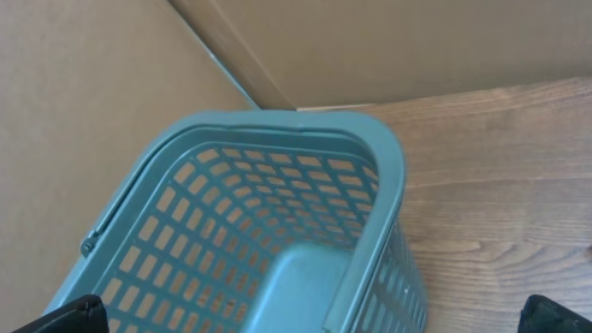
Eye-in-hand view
Operator: Camera-to-point at (463,132) range?
Robot: 575 millimeters
Operator: Of the point at (376,182) and the point at (25,259), which is a longer way from the camera?
Robot: the point at (25,259)
Operator: Is the point at (478,96) or is the point at (202,170) the farther one from the camera?
Robot: the point at (478,96)
Operator: Guess how far the point at (72,119) is from the lens.
Robot: 576 millimeters
Operator: Depth of the point at (31,140) from the viewer?
Robot: 529 millimeters
Operator: If you measured straight from the point at (31,140) to the point at (376,182) with a ruler, what would you get?
Robot: 482 millimeters
